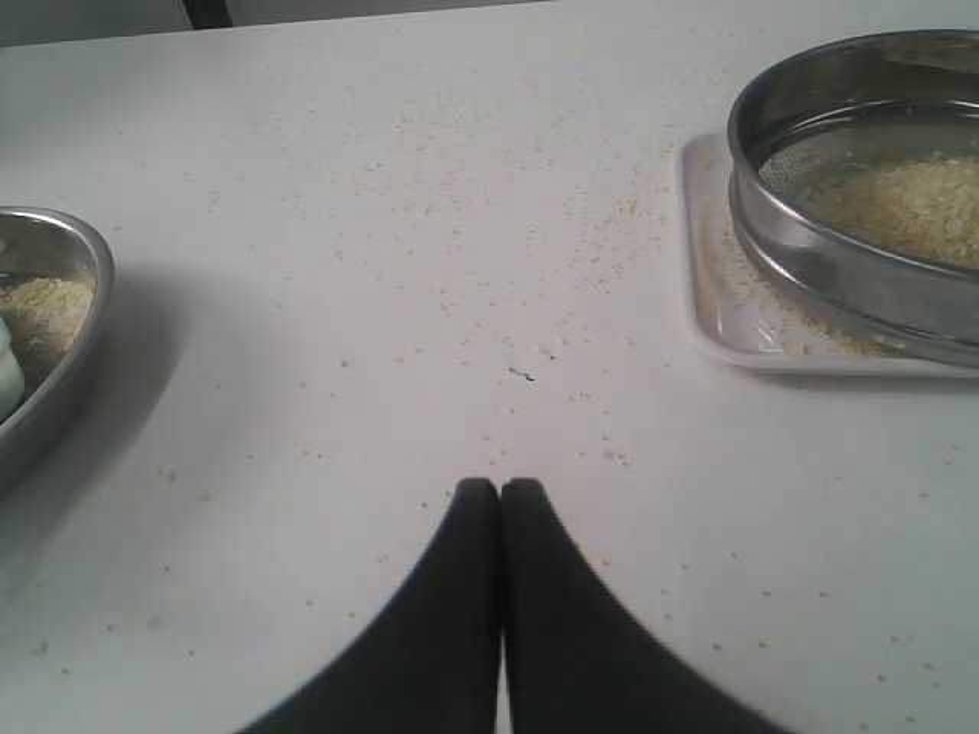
Is the sieve at pixel (884, 98) beyond where the jaws end up after a 0.6 m advance along their pointing direction? -> No.
From the wrist cam's point of view, where is the sieve at pixel (884, 98) relative to the gripper's aim, horizontally and vertically? -> Right: 0.215 m; up: 0.046 m.
What side-to-side motion aligns the claw with the shallow metal bowl at pixel (49, 243)? -> Left: 0.227 m.
How far to go forward till I'm level with the shallow metal bowl at pixel (49, 243)? -> 0.283 m.
